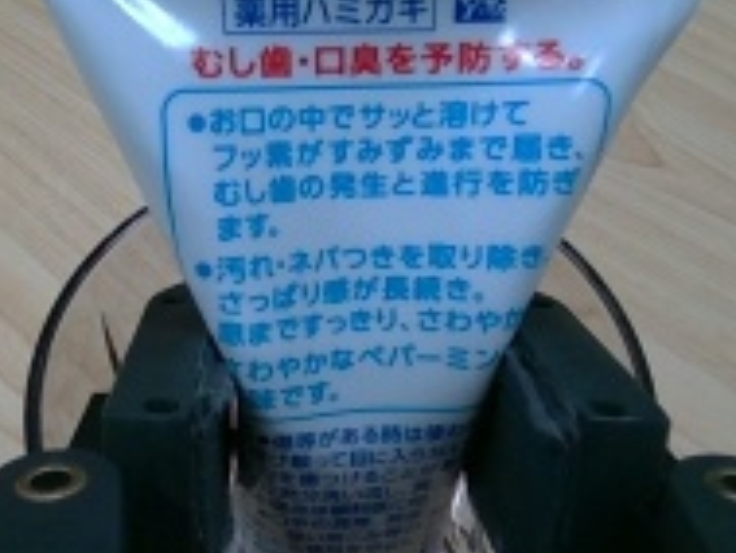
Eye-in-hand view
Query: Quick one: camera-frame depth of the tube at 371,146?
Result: Approximately 7.9 cm.
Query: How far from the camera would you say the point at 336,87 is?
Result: Approximately 7.8 cm.
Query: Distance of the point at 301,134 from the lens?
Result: Approximately 7.8 cm.
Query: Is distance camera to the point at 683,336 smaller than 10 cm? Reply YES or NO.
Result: NO.
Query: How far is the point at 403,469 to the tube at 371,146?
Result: Approximately 3.4 cm.
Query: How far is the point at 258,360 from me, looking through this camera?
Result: Approximately 8.3 cm.
